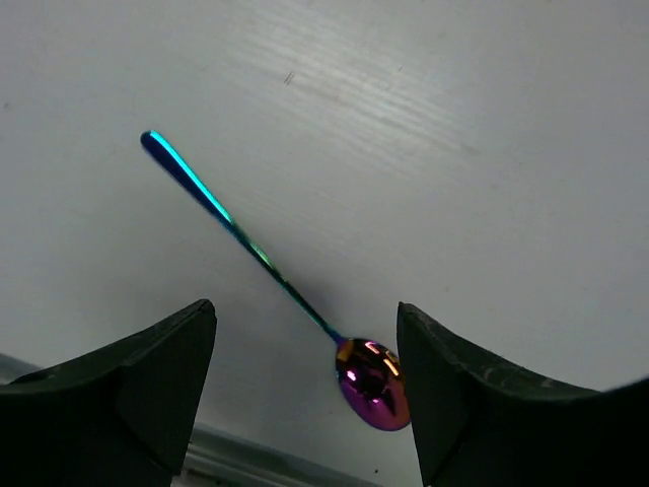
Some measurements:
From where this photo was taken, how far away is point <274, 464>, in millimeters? 258
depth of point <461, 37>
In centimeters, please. 20.1
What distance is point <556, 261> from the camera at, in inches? 9.2
